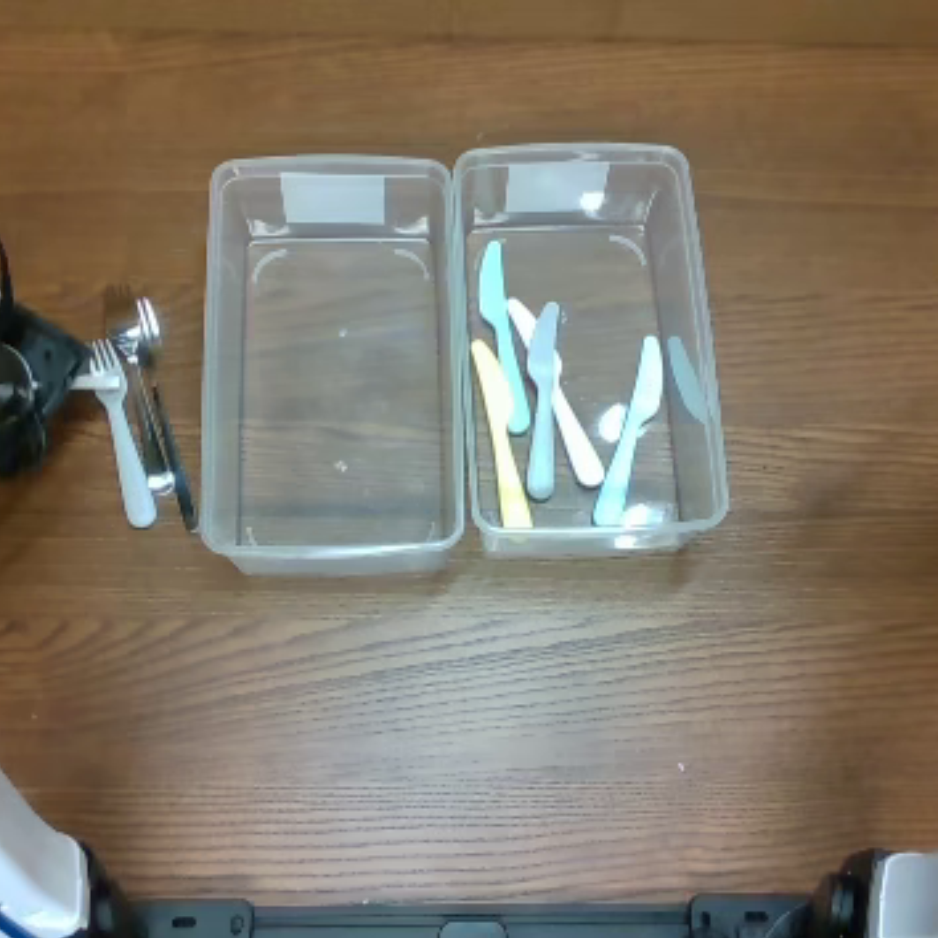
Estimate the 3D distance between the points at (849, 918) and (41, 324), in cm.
66.3
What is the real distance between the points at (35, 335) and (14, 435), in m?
0.07
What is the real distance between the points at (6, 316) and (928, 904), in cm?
68.8
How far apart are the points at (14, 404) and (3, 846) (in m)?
0.32
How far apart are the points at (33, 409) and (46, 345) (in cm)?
4.6
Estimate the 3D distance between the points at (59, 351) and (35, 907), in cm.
38.5
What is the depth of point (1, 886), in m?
0.60
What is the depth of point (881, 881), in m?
0.69
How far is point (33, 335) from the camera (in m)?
0.84
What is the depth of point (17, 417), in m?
0.82
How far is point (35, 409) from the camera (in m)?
0.84
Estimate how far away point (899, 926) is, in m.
0.66
